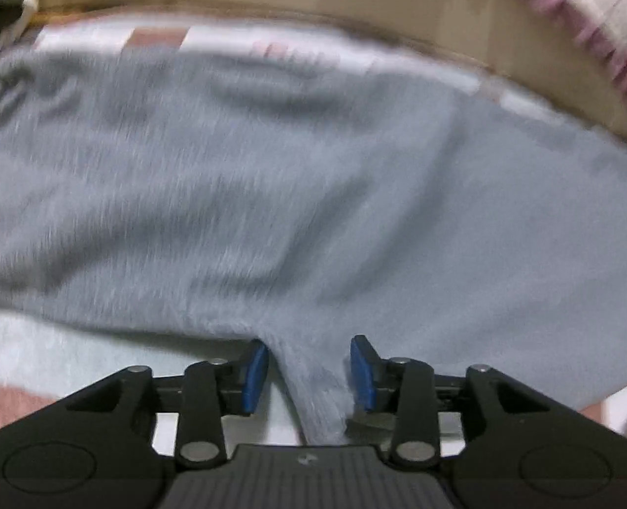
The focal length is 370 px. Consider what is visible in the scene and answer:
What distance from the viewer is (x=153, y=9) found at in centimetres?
40.0

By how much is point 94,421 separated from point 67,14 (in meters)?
0.61

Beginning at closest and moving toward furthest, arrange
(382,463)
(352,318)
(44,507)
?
1. (44,507)
2. (382,463)
3. (352,318)

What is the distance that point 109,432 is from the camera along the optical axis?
0.06 metres

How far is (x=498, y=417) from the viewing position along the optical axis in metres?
0.07

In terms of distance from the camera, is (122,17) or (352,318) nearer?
(352,318)

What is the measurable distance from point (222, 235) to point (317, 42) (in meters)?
0.38

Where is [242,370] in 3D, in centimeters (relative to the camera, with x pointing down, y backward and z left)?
(3.5, -10.6, 2.1)

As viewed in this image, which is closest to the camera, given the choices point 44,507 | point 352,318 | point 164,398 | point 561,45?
point 44,507

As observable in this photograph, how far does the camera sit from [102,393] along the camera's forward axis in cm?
8.1

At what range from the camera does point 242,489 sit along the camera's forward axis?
51 millimetres

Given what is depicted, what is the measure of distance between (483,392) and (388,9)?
487mm

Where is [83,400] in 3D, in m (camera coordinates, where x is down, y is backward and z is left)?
(0.037, -0.075, 0.058)

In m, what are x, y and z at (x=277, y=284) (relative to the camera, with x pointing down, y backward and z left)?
(0.014, -0.172, 0.017)

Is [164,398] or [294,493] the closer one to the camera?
[294,493]

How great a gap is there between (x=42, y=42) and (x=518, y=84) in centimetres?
70.2

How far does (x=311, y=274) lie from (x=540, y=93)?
54.2 cm

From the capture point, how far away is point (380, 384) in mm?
102

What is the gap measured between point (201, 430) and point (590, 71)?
65.6cm

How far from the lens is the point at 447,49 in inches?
17.41

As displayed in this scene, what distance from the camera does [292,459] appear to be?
0.198ft

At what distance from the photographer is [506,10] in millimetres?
367
